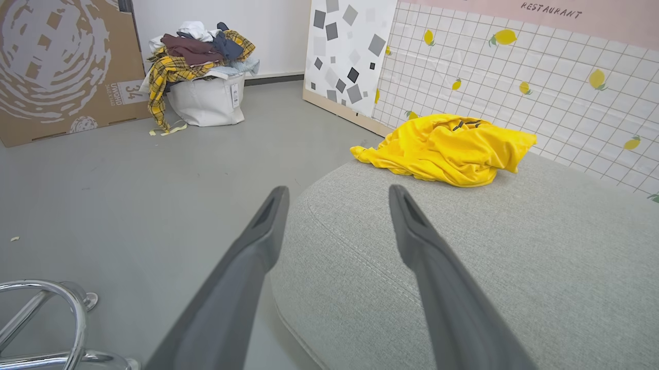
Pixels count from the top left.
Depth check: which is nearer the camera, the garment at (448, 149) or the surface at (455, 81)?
The garment at (448, 149).

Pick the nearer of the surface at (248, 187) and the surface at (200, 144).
The surface at (248, 187).

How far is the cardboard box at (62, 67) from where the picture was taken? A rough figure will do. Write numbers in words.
Eighty-eight centimetres.

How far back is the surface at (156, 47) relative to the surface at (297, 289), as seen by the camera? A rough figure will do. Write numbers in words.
Sixty-seven centimetres.

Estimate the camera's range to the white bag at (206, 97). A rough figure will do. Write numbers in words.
One hundred eight centimetres.

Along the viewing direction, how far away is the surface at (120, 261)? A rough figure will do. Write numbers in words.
Fifty-nine centimetres.

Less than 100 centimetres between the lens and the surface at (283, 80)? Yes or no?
No.

